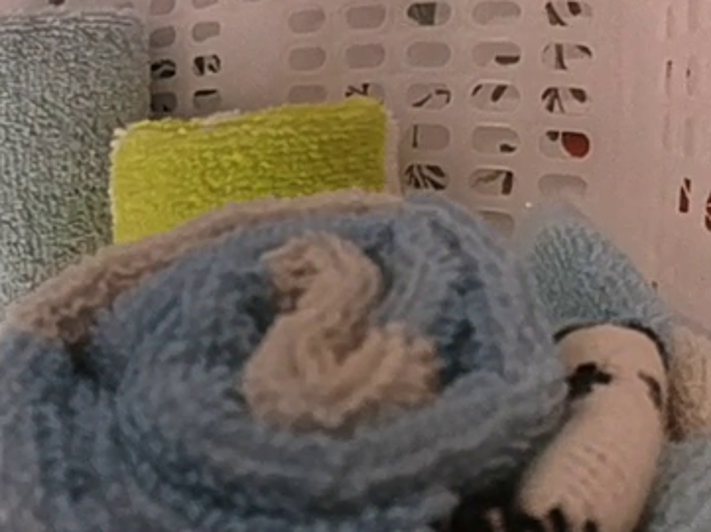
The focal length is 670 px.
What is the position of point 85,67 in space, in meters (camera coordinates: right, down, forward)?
(-0.062, -0.047, 0.144)

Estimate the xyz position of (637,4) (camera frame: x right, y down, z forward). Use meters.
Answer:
(0.058, -0.055, 0.124)

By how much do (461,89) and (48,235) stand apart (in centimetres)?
10.1

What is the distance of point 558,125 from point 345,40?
54 mm

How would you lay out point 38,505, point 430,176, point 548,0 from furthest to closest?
point 430,176
point 548,0
point 38,505

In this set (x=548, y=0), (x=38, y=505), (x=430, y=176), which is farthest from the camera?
(x=430, y=176)

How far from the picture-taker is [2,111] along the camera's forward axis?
0.440 feet

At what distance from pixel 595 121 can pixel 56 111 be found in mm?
120

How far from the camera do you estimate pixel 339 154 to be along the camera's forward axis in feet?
0.40

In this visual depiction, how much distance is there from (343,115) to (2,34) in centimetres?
8.1

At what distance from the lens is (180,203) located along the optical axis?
0.12m

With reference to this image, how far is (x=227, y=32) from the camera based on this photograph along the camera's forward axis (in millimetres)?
169

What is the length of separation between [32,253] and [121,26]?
5.9cm

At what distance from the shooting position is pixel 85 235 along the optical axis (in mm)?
151

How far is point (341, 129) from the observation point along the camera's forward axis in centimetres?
12.2

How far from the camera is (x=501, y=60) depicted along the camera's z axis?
0.14 m

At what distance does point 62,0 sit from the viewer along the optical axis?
0.20 metres

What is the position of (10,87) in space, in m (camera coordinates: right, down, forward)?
(-0.077, -0.041, 0.134)

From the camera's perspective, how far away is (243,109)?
0.567 feet

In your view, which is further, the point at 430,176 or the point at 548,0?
the point at 430,176

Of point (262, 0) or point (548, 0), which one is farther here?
point (262, 0)

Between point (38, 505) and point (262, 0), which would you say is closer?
point (38, 505)

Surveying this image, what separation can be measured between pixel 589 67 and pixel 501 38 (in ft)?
0.07
